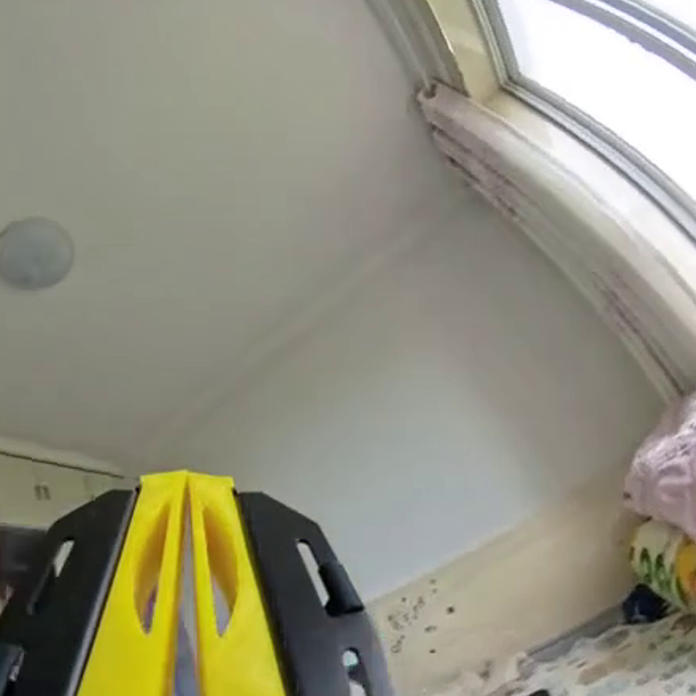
How much is the distance from the point at (363, 412) to the point at (445, 480)? In centimeters, please. Roughly is fine. 77 cm.
How far is the point at (237, 390) from me, looking through this camera? In centimeters, please. Roughly is fine. 384 cm.
In this picture, how far from the camera is the point at (509, 479)? In centimeters, please. Roughly is fine. 273 cm.
Tell me if the point at (363, 412) is beyond 130 cm from the camera. Yes.
What depth would a depth sensor at the camera report for the point at (406, 555)? In centimeters, please. Roughly is fine. 277 cm.
farther from camera: the point at (434, 490) or the point at (331, 350)? The point at (331, 350).
Could you estimate how far the point at (445, 480) is from the camera? In centimeters, please. Roughly is fine. 288 cm.
how far between the point at (331, 350) and the point at (406, 555)
In centimeters, please. Roughly is fine. 161 cm.
